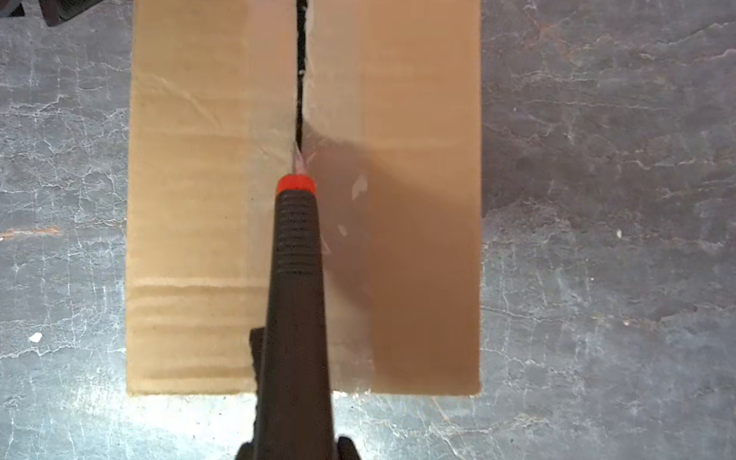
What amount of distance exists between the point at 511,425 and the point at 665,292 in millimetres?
156

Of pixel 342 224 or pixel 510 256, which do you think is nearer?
pixel 342 224

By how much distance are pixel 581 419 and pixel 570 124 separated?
0.21 metres

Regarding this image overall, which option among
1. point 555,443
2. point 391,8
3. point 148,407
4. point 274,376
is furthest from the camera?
point 555,443

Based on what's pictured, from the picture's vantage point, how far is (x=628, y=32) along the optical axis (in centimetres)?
37.2

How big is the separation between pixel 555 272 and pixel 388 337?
0.24 m

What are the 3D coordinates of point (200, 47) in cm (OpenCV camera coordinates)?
(-6.1, -6.2, 13.9)

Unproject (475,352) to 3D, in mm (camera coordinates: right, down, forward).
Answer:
(37, 42, 157)

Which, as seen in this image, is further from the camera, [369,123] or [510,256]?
[510,256]

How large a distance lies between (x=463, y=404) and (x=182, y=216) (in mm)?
267

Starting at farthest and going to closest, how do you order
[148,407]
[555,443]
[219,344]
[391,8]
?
[555,443], [148,407], [391,8], [219,344]

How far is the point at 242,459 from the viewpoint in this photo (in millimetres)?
82

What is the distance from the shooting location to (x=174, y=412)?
10.91 inches

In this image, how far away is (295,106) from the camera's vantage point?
143 mm

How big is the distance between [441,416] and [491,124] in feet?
0.70

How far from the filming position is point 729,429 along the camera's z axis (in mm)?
368

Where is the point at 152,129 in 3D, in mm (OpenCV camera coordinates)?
(-79, -35, 135)

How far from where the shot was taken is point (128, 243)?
0.13m

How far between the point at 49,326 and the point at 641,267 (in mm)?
457

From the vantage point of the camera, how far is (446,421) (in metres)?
0.32

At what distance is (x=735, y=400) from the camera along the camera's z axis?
0.37 m

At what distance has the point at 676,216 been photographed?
1.216 feet

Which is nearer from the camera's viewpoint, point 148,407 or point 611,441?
point 148,407
